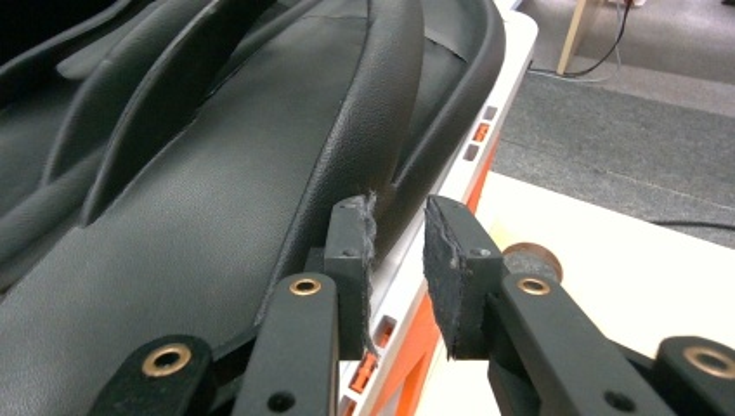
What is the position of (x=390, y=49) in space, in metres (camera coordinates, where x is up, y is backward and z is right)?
(0.050, -0.120, 0.008)

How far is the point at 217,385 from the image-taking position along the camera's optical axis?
0.206ft

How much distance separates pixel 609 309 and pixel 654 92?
1373mm

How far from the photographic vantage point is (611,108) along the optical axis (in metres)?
1.270

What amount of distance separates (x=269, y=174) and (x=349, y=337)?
0.103 m

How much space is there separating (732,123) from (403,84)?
1.538 metres

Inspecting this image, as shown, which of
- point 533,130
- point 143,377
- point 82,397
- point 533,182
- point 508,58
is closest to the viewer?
point 143,377

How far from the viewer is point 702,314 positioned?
0.861 ft

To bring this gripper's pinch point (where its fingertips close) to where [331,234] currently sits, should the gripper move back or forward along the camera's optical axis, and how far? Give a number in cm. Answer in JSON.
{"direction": "back", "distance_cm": 2.9}

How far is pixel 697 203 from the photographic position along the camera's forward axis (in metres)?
1.022

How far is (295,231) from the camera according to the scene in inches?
3.76

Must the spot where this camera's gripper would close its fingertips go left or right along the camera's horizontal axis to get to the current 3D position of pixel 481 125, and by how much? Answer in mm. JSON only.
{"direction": "right", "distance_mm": 42}

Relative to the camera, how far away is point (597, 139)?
120.2 centimetres

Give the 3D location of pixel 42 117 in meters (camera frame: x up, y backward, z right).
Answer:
(0.050, -0.205, -0.178)

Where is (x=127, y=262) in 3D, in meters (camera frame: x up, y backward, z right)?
(-0.022, -0.150, -0.096)

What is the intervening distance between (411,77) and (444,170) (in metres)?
0.045

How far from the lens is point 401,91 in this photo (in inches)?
4.67

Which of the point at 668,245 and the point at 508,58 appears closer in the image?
the point at 508,58

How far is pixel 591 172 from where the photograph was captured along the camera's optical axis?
3.716 feet

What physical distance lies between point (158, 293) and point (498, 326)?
0.126 meters

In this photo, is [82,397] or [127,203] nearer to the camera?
[82,397]

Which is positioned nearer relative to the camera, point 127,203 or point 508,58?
point 127,203

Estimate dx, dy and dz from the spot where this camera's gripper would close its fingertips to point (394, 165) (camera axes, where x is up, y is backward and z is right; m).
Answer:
(0.020, -0.006, 0.000)

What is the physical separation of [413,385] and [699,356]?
165 millimetres

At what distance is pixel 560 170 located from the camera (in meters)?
1.156

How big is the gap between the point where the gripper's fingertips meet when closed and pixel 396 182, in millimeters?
20

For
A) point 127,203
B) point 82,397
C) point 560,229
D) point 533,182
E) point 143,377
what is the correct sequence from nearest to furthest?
point 143,377
point 82,397
point 127,203
point 560,229
point 533,182
